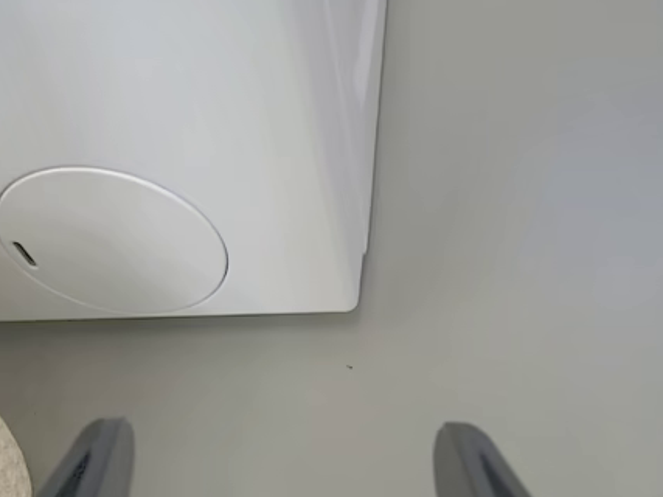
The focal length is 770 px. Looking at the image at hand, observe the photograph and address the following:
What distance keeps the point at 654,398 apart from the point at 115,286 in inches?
9.84

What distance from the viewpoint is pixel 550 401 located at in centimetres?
34.3

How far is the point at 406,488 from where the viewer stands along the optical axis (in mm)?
328

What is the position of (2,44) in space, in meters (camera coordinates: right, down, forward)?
(-0.109, -0.068, 0.248)

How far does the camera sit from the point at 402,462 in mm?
336

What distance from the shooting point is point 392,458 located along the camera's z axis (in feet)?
1.11

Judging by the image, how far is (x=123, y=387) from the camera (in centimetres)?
38.3

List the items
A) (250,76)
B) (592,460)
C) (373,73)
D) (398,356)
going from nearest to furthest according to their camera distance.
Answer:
(250,76)
(592,460)
(398,356)
(373,73)

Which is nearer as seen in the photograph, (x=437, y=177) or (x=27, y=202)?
(x=27, y=202)

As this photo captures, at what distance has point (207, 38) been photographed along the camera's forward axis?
242mm

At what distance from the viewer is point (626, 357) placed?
0.35m

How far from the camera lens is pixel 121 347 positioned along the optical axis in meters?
0.40

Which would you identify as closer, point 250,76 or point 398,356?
point 250,76

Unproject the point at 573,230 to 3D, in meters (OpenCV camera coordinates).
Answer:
(0.122, -0.008, 0.398)

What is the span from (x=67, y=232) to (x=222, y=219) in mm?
73

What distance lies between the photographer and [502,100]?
0.46 metres

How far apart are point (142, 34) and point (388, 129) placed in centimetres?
24.1

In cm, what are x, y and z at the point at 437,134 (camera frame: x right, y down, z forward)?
(6.0, -6.6, 45.5)

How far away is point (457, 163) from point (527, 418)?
158 mm

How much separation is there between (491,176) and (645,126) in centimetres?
8.6

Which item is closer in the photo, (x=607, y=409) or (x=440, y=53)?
(x=607, y=409)

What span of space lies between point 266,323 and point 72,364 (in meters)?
0.11

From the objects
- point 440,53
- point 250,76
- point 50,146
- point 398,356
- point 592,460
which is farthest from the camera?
point 440,53
